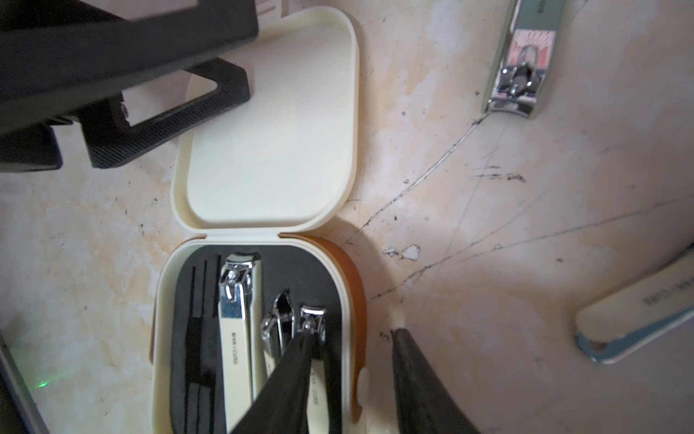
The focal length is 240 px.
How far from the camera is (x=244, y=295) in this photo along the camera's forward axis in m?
0.110

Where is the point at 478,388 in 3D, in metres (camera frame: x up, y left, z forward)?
(-0.061, -0.050, 0.091)

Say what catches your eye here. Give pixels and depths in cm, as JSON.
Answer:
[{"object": "small cream-handled clipper", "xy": [315, 319], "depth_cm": 10.2}, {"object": "slanted steel clipper", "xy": [275, 326], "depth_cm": 10.6}, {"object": "large cream-handled clipper", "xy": [237, 330], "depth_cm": 11.0}]

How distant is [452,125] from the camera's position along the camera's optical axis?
0.103 metres

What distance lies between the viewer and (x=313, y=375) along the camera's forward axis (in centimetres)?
10.1

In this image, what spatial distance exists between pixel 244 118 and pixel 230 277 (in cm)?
8.0

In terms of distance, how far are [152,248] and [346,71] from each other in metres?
0.157

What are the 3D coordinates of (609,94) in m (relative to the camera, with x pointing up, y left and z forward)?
(0.040, -0.094, 0.086)

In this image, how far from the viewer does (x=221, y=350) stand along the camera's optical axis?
11.4cm

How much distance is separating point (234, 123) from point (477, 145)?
4.89 inches

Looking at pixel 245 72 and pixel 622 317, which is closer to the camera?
pixel 622 317

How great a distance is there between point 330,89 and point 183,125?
0.077 m

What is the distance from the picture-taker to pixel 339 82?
4.70 inches

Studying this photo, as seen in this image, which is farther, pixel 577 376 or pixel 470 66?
pixel 470 66

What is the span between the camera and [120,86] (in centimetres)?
6.6

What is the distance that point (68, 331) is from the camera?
182 millimetres

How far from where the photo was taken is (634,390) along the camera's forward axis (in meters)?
0.077

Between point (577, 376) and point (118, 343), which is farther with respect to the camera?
point (118, 343)
